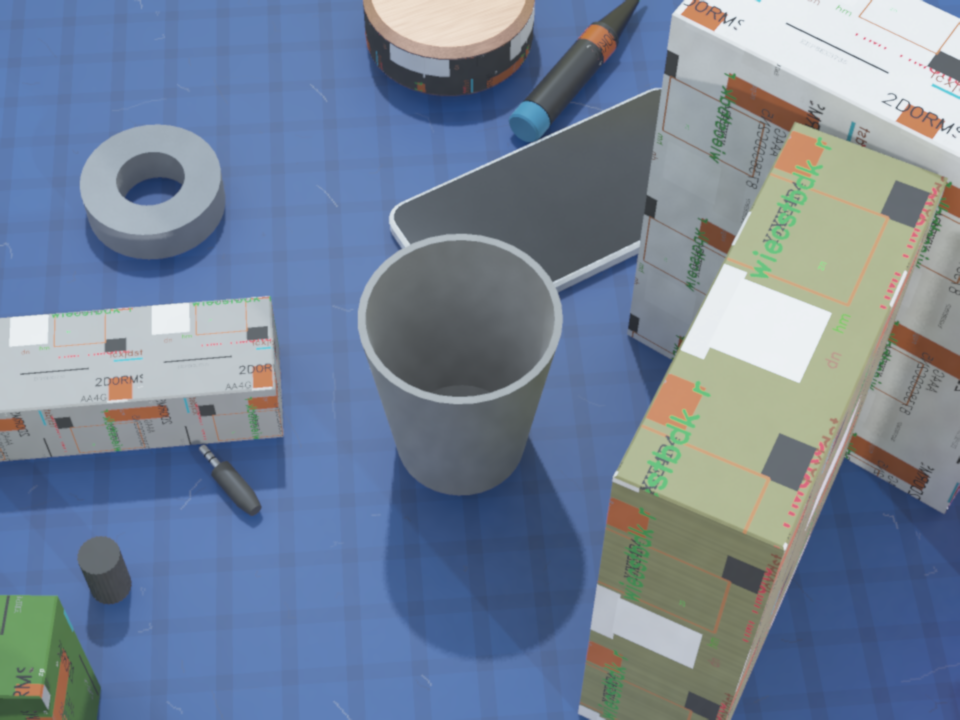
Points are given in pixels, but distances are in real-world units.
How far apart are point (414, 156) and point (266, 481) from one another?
18.9 cm

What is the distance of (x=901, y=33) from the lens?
60.5 centimetres

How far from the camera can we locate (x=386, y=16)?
84.0cm

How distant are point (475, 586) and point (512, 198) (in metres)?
0.20

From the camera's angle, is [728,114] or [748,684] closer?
[728,114]

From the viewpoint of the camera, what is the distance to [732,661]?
1.914 ft

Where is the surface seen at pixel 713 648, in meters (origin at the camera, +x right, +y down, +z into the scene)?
(0.079, 0.097, 0.582)

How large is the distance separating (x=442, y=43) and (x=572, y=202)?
10.1cm

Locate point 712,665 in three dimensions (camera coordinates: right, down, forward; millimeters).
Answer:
(80, 105, 593)

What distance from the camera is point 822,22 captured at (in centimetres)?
60.7

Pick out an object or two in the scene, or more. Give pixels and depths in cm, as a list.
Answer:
- plug [232,484]: 73.0 cm
- cap [104,570]: 68.7 cm

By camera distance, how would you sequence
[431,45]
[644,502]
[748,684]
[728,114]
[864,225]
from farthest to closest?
[431,45], [748,684], [728,114], [864,225], [644,502]

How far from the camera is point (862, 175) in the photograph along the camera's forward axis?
583 mm

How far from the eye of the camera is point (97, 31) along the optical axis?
34.67 inches

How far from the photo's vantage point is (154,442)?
0.74m

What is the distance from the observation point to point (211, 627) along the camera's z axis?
705mm

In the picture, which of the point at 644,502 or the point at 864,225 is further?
the point at 864,225

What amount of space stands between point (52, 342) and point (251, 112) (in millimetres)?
181
